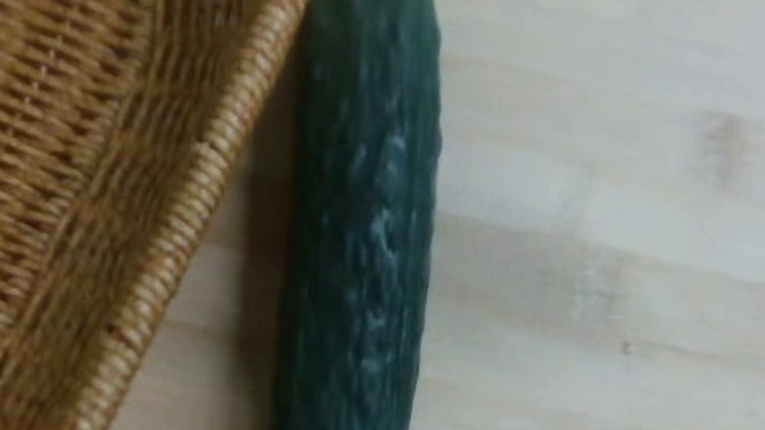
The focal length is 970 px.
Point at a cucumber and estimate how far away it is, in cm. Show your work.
Position in the image: (353, 298)
Edge pixels: (282, 296), (423, 308)
Size in the image = sqrt((423 - 282)^2 + (308 - 296)^2) = 142 px
Actual size ≈ 3.6 cm
Depth = focal length * actual size / size in the image = 970 * 3.6 / 142 = 24.6 cm
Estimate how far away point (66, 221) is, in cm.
26.8
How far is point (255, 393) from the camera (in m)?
0.269
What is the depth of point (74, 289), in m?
0.264
